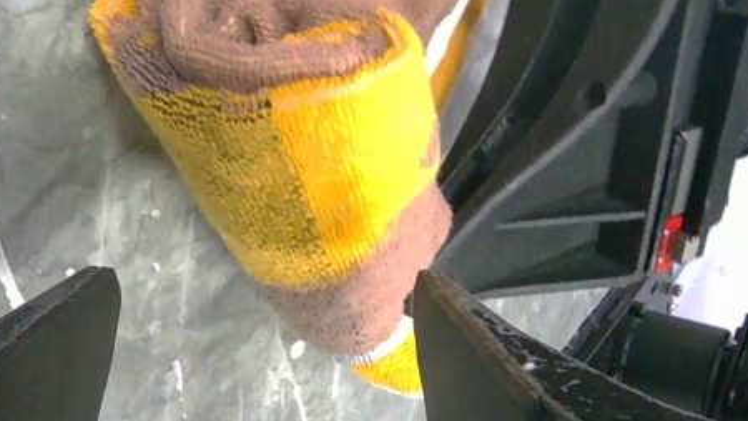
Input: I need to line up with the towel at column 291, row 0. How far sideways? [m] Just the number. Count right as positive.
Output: 0.005
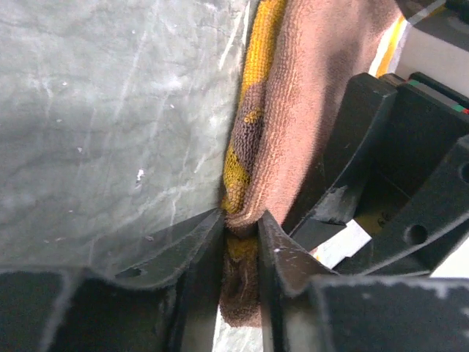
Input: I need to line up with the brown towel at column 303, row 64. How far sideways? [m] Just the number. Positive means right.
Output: 0.029
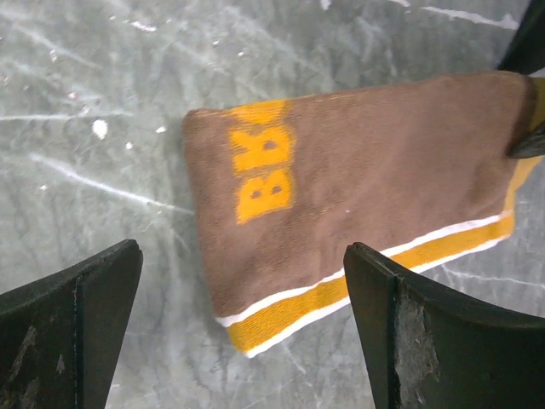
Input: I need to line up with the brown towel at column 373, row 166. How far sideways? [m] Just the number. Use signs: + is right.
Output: 0.075
